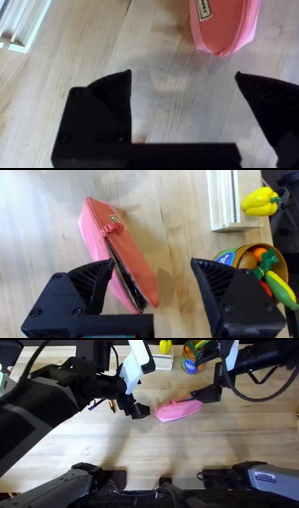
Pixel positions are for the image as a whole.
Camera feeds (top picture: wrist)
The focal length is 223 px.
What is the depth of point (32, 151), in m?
0.356
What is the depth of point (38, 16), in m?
0.375
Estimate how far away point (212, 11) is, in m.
0.260
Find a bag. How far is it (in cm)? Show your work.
Pixel: (223, 3)
Endpoints: (189, 5), (259, 5)
Apparent span = 259 - 189 = 70 px
True span: about 8.1 cm
Distance = focal length * true span / apparent span = 223 * 8.1 / 70 = 25.8 cm
